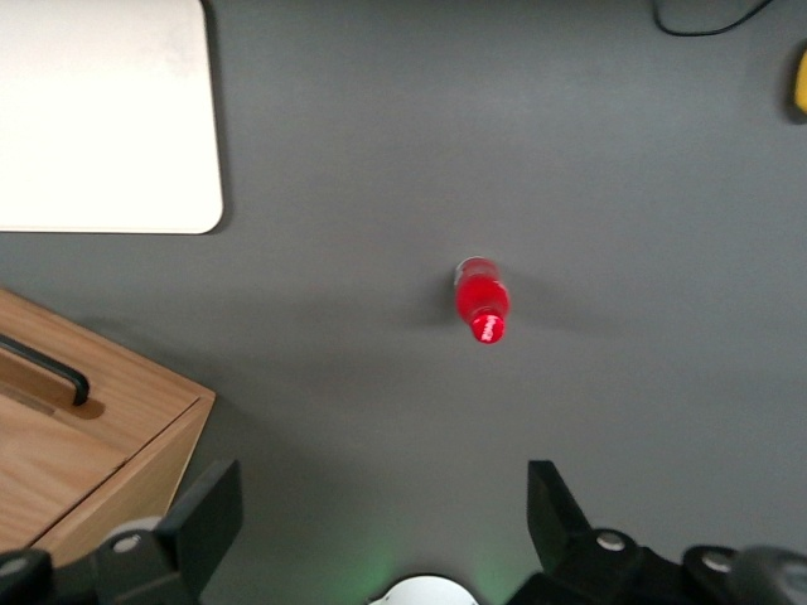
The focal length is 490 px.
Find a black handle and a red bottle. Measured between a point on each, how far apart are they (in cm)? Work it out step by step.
Black handle: pixel (29, 353), depth ≈ 50.7 cm
Red bottle: pixel (481, 295), depth ≈ 44.7 cm
Gap across the image ≈ 47.0 cm
Depth gap = 50.7 - 44.7 = 6.0 cm
Distance = sqrt(gap across the image^2 + depth gap^2) = sqrt(47.0^2 + 6.0^2) = 47.4 cm
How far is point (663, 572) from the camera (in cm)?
9.3
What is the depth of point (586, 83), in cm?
52.0
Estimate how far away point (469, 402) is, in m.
0.632
